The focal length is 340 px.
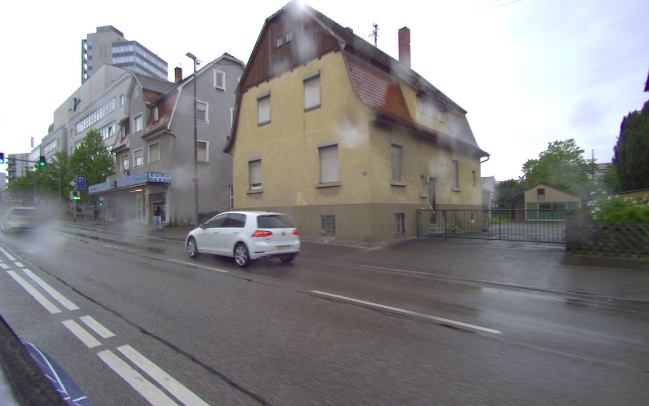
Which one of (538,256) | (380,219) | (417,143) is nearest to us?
(538,256)

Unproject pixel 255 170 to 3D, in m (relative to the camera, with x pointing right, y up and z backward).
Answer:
(-3.22, 1.53, -16.92)

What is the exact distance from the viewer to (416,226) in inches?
570

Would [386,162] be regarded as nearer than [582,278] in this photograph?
No

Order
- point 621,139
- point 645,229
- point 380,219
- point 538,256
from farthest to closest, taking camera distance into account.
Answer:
point 621,139 → point 380,219 → point 538,256 → point 645,229

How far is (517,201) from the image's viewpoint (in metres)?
55.3

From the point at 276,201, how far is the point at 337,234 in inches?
155

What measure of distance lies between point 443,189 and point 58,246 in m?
17.8

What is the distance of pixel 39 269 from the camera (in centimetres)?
868

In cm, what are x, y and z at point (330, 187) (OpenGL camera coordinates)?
(42, 54, -1321)

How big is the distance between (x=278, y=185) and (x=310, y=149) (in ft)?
8.41

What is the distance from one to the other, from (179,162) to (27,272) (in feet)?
54.4

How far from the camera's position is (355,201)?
1242 cm

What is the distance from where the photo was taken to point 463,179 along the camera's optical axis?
1876 centimetres

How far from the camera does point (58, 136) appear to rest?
7633 cm

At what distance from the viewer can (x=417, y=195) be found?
14.6m

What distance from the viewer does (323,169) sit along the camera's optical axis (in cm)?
1370

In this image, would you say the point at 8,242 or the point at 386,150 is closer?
the point at 386,150

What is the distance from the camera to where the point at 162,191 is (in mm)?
23992

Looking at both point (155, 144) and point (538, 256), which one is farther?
point (155, 144)

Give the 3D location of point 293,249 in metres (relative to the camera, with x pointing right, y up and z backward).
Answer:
(-0.62, -1.13, -8.17)

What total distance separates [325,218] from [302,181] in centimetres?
198

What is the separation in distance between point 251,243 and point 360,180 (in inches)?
210
